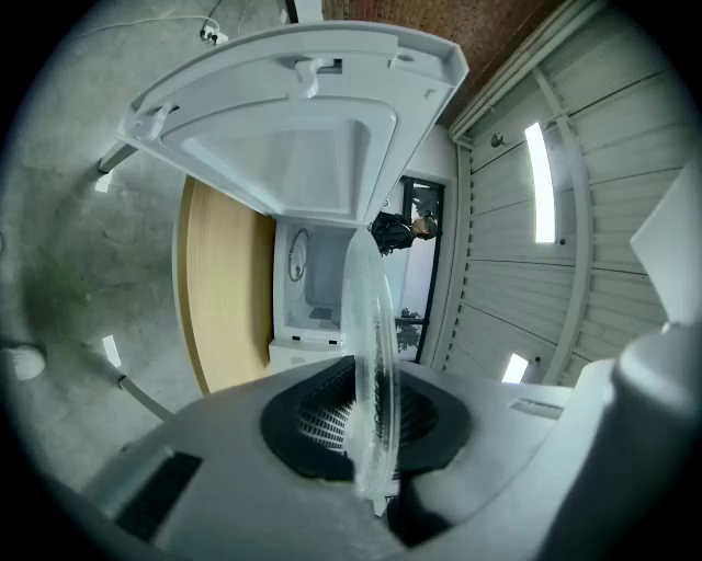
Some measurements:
Question: How far does the surface at (417, 392) sit from the surface at (302, 353)? (in centimeters) Format: JSON
Answer: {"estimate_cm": 40.3}

Question: The surface at (302, 353) closer than the surface at (417, 392)? Format: JSON
Answer: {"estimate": false}

Question: Find the depth of the surface at (370, 385). (in centimeters) Format: JSON
Answer: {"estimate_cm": 9.3}

Question: What's the camera's distance to the surface at (388, 419)? (in centimeters) Format: JSON
Answer: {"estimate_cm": 7.7}

